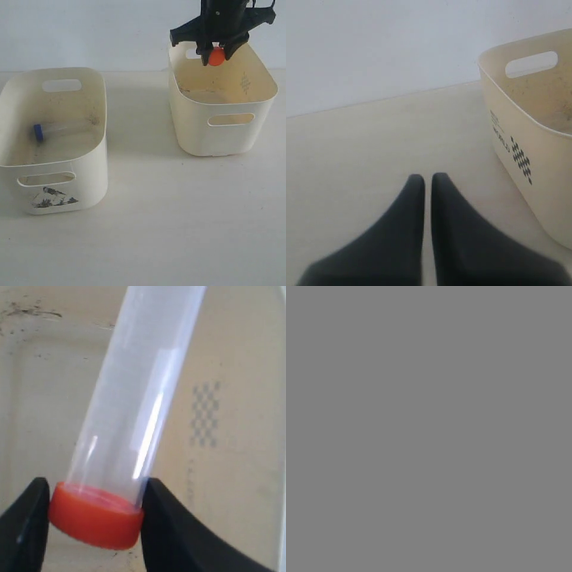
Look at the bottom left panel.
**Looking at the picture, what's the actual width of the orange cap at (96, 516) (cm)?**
~1.7 cm

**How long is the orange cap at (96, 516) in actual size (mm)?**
~30 mm

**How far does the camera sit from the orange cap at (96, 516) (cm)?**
~9.5 cm

